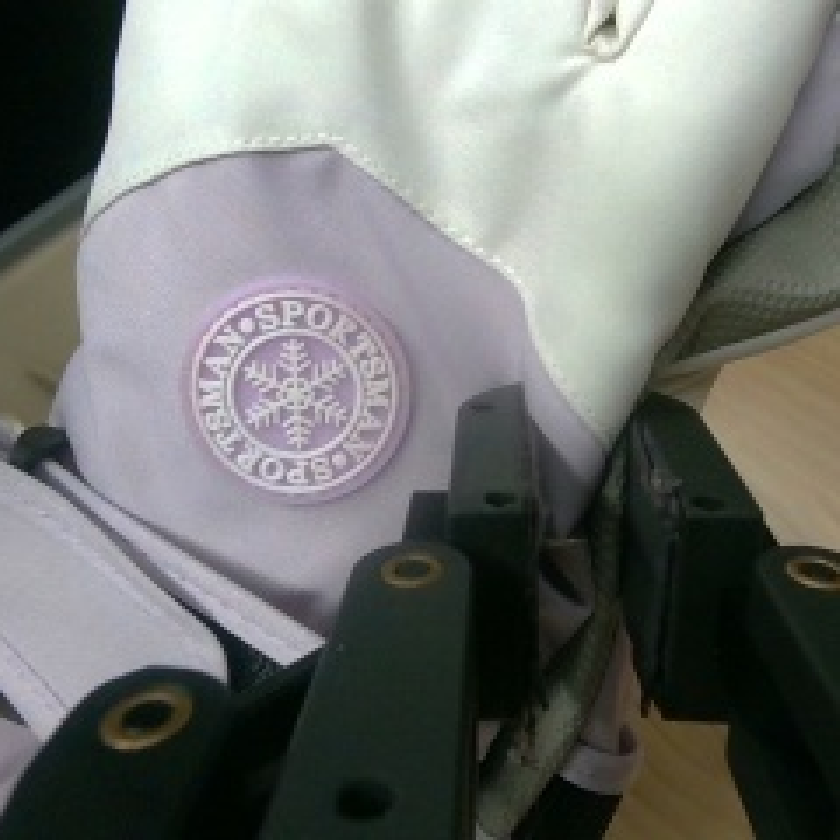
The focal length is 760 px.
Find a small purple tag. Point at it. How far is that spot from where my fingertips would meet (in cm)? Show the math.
Where the fingertips would meet: at (555, 463), depth: about 11.2 cm
Small purple tag: at (299, 376), depth: about 10.4 cm
Forward = object depth - fingertip depth = 10.4 - 11.2 = -0.8 cm
Right of the fingertips: about -3.6 cm
Down from the fingertips: about -1.2 cm
Straight-line distance = sqrt(forward^2 + right^2 + down^2) = sqrt((-0.8)^2 + (-3.6)^2 + (-1.2)^2) = 3.9 cm
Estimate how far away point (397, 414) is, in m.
0.11
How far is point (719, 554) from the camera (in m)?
0.08
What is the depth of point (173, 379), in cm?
10.5
